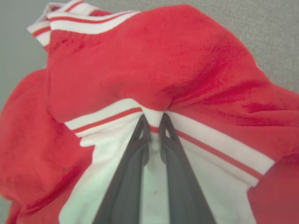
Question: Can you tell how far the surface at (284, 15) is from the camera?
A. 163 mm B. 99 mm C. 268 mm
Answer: A

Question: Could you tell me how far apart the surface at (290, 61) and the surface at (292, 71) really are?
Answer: 12 mm.

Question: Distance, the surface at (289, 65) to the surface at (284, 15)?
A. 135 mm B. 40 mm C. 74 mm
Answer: C

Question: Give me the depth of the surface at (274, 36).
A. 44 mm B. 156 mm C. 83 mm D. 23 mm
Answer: B

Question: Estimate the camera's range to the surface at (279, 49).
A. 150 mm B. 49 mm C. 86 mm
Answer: A

